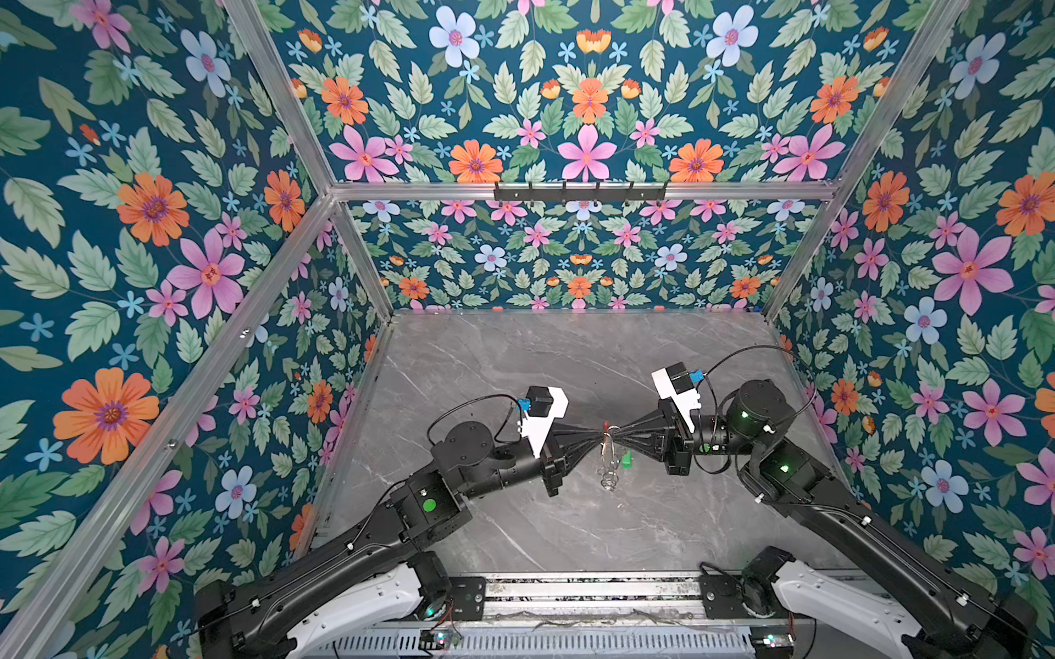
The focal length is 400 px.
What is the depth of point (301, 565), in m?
0.442
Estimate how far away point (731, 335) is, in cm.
117.4
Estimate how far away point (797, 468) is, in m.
0.521
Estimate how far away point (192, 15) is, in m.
0.617
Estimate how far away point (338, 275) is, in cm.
103.4
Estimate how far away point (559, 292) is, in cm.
122.3
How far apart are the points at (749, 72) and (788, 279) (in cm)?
58.2
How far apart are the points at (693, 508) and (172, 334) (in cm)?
97.3
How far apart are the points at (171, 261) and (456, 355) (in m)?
0.624
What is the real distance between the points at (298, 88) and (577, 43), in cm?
55.1
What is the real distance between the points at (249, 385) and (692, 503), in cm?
91.1
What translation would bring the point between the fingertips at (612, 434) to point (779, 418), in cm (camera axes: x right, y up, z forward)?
18.9, 4.0, -9.9
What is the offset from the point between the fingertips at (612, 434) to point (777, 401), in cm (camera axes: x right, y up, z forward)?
19.5, 5.9, -8.0
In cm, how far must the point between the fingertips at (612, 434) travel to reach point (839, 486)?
28.7
